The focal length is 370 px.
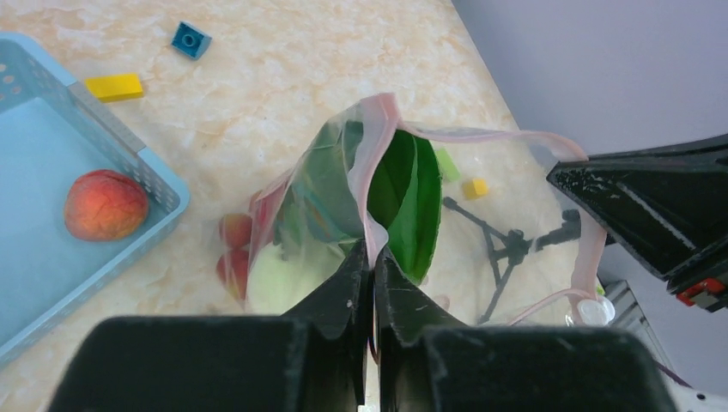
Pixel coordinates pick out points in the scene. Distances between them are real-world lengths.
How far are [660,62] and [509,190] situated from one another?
0.291m

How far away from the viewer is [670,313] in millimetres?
664

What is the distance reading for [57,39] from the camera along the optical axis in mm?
403

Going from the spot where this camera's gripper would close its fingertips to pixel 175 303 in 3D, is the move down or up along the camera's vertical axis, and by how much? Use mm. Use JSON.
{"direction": "down", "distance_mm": 80}

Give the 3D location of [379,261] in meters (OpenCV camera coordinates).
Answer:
(0.003, 0.018, 0.122)

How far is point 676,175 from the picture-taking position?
17.8 cm

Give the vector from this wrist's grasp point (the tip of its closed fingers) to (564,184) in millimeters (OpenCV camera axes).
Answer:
(114, -32, 68)

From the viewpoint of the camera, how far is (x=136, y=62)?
1.420 feet

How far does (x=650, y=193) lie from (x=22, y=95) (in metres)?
0.526

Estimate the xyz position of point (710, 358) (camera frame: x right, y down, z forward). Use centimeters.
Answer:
(59.0, 26.4, 63.7)

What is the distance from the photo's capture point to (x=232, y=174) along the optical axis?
0.441m

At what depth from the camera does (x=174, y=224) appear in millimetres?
358

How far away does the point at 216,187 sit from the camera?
1.405ft

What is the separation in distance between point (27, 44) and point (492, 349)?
0.440 meters

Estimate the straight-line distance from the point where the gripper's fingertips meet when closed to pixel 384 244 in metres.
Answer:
0.014

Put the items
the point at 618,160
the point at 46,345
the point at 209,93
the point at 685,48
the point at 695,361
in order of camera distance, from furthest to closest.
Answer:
the point at 695,361 > the point at 685,48 > the point at 209,93 > the point at 46,345 > the point at 618,160

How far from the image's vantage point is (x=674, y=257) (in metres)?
0.187

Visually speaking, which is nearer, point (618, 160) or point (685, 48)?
point (618, 160)

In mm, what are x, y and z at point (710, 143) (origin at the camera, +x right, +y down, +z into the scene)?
(167, -31, 180)

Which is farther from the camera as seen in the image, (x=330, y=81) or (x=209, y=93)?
(x=330, y=81)

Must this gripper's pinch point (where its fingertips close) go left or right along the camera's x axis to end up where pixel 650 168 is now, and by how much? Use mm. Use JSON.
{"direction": "right", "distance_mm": 140}

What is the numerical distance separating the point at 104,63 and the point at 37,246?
0.215 metres

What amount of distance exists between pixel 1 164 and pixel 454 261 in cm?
52.5

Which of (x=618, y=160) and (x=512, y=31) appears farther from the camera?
(x=512, y=31)

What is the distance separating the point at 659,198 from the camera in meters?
0.187

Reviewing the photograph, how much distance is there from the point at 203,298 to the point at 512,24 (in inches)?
28.60

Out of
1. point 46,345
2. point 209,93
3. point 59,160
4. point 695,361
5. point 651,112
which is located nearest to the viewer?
point 46,345
